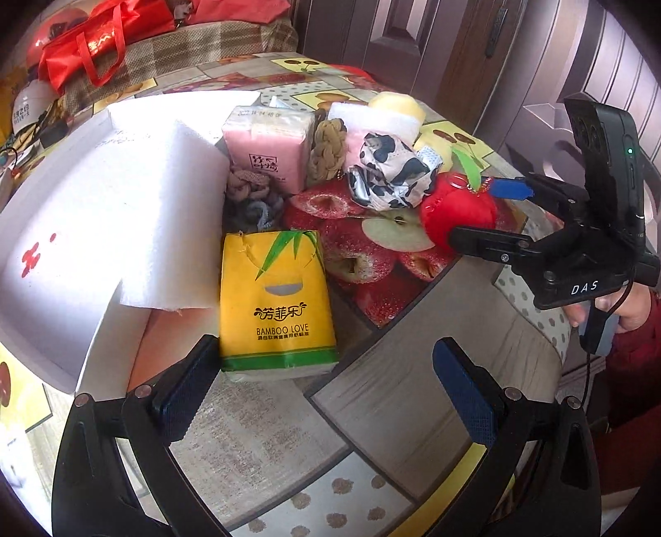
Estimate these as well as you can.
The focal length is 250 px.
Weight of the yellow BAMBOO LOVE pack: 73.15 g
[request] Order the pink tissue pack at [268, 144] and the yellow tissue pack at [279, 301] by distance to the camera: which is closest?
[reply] The yellow tissue pack
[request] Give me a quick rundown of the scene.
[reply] A wrist-type camera view looks over a patterned tabletop with an open white box on the left and wrapped packs and assorted small items near the middle. Black gripper jaws with blue pads frame the bottom, and a person on the right holds another black gripper. Red bags and a panelled door are in the background.
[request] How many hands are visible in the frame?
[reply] Just one hand is visible, on the right side.
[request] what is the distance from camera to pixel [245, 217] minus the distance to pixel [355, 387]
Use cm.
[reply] 3cm
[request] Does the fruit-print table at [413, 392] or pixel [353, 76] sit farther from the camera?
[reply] Pixel [353, 76]
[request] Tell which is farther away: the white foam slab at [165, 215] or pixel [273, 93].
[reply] Pixel [273, 93]
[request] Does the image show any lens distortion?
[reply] Yes, it has a wide-angle, fisheye-like look with curved edges and dark corners.
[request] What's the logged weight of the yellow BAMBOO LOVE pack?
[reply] The yellow BAMBOO LOVE pack is logged at 73.15 g.
